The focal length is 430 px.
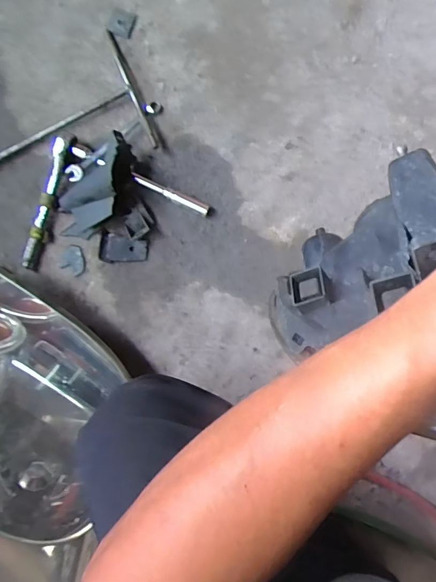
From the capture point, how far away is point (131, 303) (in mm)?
594

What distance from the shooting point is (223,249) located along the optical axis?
0.578 m

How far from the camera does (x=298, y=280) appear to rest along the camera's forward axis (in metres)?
0.322

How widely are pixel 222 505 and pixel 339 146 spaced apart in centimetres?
49.5

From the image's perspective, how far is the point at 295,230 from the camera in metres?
0.564

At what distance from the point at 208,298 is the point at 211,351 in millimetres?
72

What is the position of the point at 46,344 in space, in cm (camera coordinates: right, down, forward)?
(-21.9, 6.8, 54.4)

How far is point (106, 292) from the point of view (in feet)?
2.000

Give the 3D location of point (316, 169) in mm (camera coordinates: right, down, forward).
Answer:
(130, -160, 562)

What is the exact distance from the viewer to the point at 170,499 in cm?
19.4

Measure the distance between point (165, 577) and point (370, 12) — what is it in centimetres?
64.5

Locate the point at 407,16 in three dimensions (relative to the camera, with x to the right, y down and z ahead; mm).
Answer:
(242, -351, 545)

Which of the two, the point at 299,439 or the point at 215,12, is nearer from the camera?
the point at 299,439

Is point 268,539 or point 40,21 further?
point 40,21

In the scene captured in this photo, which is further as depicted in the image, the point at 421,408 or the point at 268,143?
the point at 268,143

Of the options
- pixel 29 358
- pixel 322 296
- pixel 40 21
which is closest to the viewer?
pixel 322 296

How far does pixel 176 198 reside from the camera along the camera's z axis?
1.898 ft

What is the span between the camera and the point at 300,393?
0.626 feet

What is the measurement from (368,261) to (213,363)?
0.967 ft

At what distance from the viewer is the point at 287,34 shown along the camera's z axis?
0.564m

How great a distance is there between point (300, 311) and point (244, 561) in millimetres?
172

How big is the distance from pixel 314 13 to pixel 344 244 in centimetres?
38.1

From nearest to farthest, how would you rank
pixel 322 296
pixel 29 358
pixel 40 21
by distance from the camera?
1. pixel 322 296
2. pixel 29 358
3. pixel 40 21
